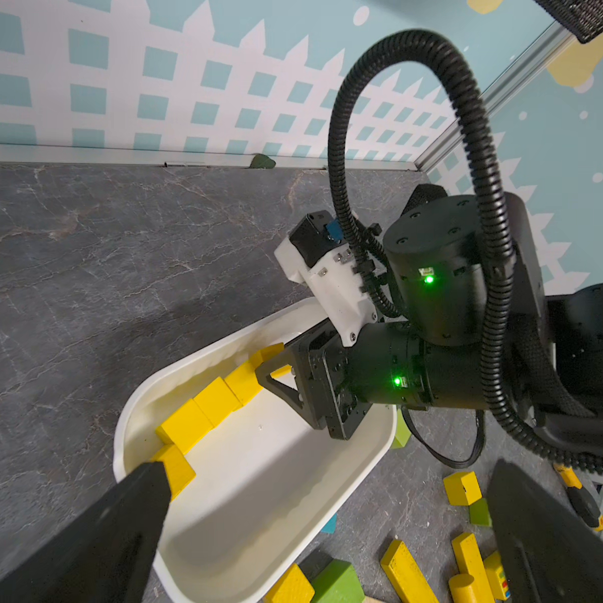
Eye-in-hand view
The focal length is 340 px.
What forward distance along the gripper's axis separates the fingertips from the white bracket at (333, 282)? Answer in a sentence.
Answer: The white bracket at (333, 282) lies ahead of the gripper tips, along the gripper axis, by 15.8 cm.
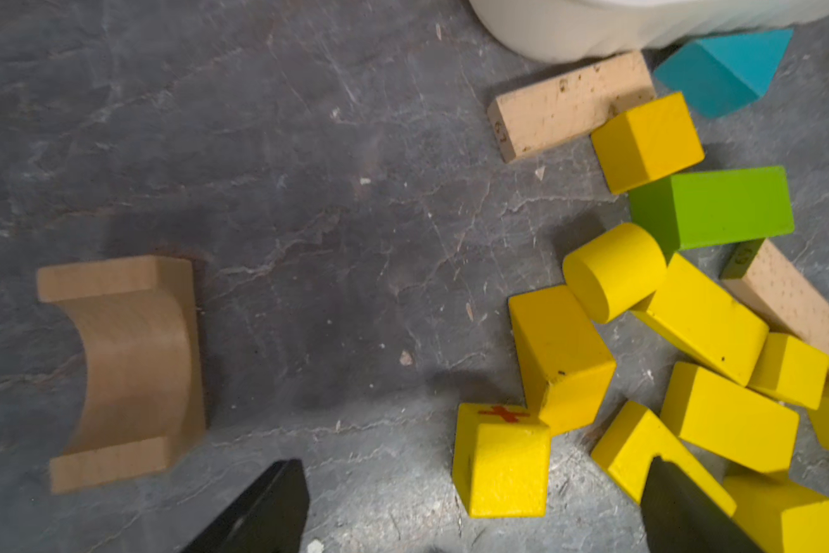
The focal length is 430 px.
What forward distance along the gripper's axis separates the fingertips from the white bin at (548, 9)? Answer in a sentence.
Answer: The white bin at (548, 9) lies ahead of the gripper tips, along the gripper axis, by 10.4 cm.
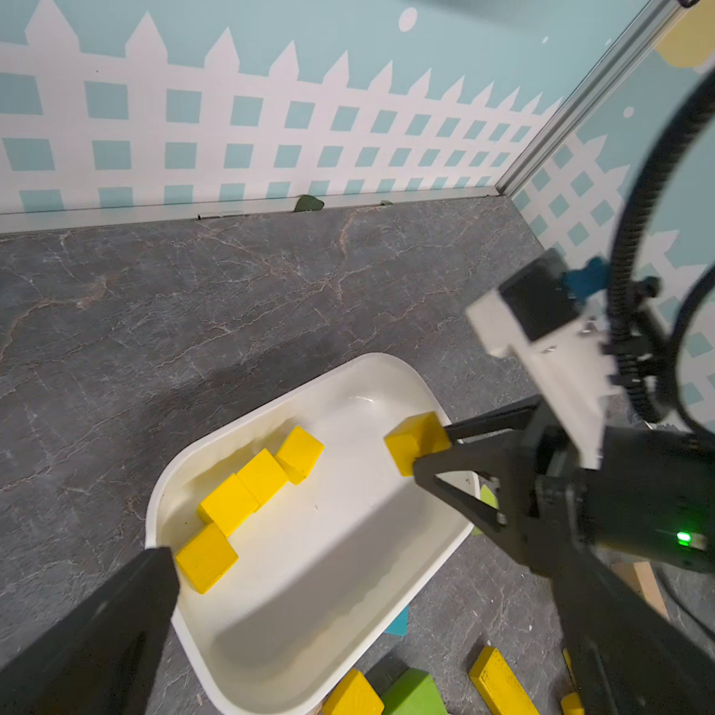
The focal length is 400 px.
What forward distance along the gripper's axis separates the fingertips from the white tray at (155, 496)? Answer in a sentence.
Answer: The white tray at (155, 496) lies ahead of the gripper tips, along the gripper axis, by 11.4 cm.
